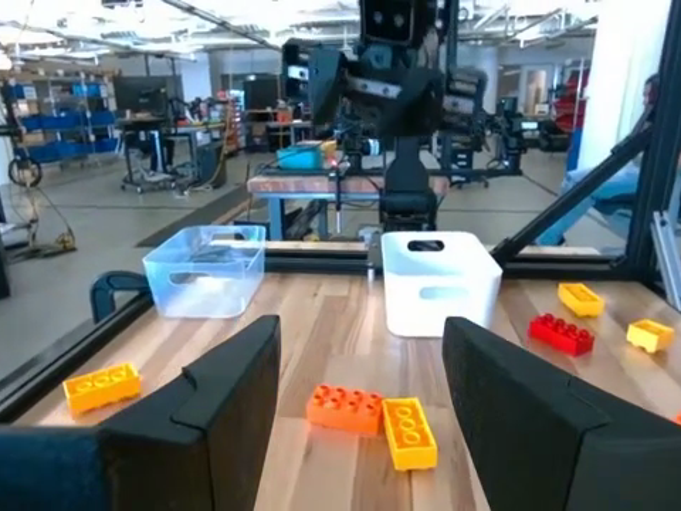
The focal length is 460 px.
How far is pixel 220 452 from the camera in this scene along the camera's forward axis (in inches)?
2.33

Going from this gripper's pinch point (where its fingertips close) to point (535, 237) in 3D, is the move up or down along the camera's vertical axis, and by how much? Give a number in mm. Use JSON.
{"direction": "up", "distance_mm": 48}

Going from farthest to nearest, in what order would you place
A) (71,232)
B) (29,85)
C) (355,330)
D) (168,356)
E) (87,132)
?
(87,132) > (29,85) > (71,232) > (355,330) > (168,356)

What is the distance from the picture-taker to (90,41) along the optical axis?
4.522 m

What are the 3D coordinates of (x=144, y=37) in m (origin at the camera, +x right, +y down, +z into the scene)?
(-1.979, -2.191, 4.558)

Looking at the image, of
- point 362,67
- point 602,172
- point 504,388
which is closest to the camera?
point 504,388

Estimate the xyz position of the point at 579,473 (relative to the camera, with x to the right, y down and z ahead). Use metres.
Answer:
(0.032, 0.029, 0.062)

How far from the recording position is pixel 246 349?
83 mm

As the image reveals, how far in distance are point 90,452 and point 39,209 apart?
5155 mm

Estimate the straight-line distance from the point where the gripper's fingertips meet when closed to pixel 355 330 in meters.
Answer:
0.480

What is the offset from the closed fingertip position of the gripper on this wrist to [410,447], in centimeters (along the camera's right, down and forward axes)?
(4.8, 13.1, 25.1)

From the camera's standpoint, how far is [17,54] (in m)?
4.405

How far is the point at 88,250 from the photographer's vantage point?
3.610 meters

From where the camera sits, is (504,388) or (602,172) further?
(602,172)

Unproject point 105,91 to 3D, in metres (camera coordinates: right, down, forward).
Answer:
(-2.465, -1.719, 4.737)

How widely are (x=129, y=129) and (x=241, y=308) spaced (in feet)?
15.234

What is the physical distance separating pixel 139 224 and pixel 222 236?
3.813 meters

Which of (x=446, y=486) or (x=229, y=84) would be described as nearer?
(x=446, y=486)

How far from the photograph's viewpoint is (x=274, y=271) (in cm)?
78.9

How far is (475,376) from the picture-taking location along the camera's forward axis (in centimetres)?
9.0

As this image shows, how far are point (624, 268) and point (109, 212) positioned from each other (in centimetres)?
475.6

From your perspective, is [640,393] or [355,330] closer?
[640,393]

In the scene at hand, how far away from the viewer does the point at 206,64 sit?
185.95 inches

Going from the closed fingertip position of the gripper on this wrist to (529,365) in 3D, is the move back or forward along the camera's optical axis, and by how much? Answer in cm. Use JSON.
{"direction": "back", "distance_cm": 2.9}

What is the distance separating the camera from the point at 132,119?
453.3 cm

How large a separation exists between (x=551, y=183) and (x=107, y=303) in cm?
439.7

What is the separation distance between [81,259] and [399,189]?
3.401 metres
